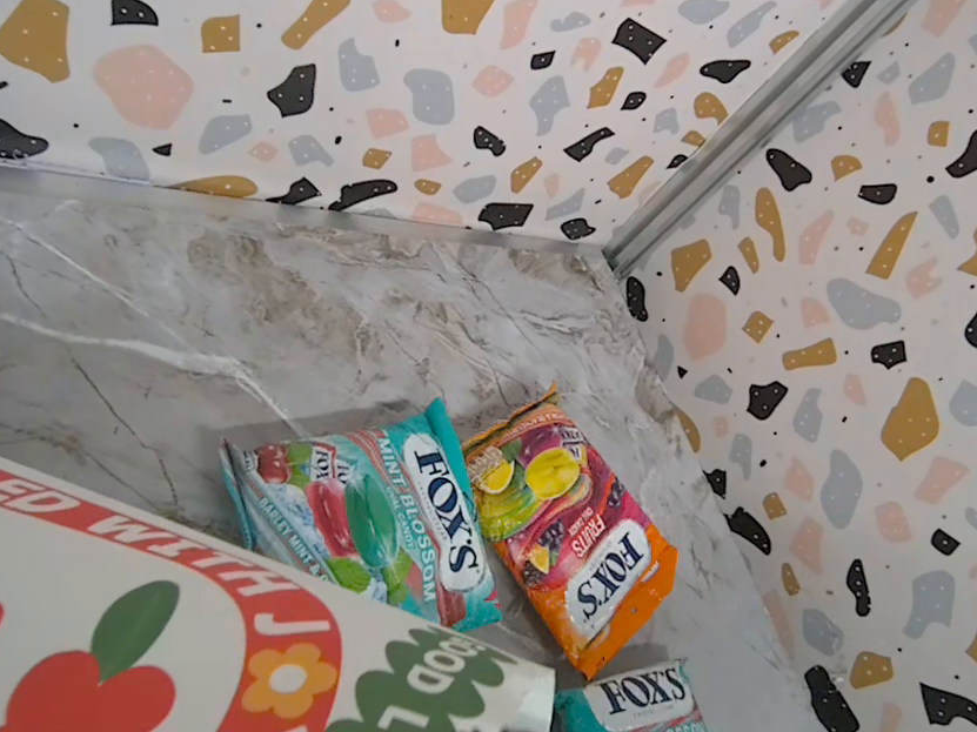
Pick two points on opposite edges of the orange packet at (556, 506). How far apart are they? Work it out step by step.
Actual size ≈ 16.1 cm
Endpoints: (501, 424), (639, 629)
Size in the image = sqrt((639 - 501)^2 + (629 - 424)^2) = 247 px
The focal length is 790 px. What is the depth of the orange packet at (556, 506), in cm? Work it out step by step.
Distance from the camera = focal length * actual size / size in the image = 790 * 16.1 / 247 = 51.5 cm
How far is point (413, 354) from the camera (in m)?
0.581
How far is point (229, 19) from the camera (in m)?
0.470
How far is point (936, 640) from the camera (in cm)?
63.8
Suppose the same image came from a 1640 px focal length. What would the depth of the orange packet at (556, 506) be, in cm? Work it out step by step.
Distance from the camera = focal length * actual size / size in the image = 1640 * 16.1 / 247 = 106.9 cm
